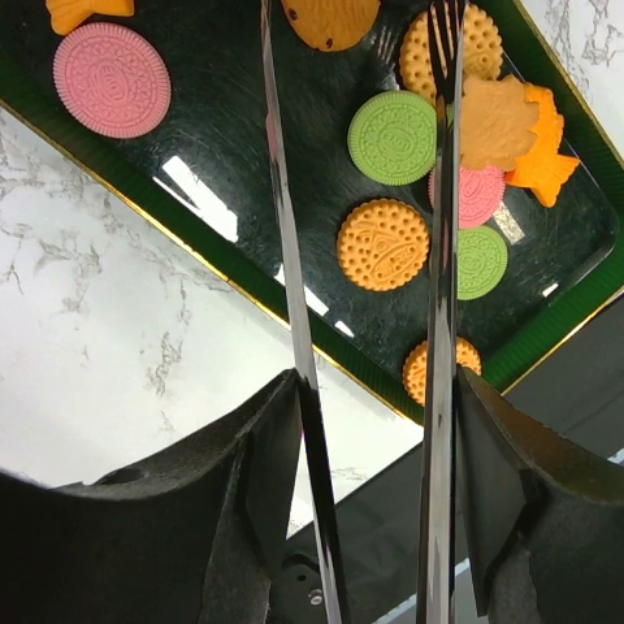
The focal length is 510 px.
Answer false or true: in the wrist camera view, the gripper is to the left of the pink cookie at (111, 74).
False.
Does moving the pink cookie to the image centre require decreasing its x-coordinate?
No.
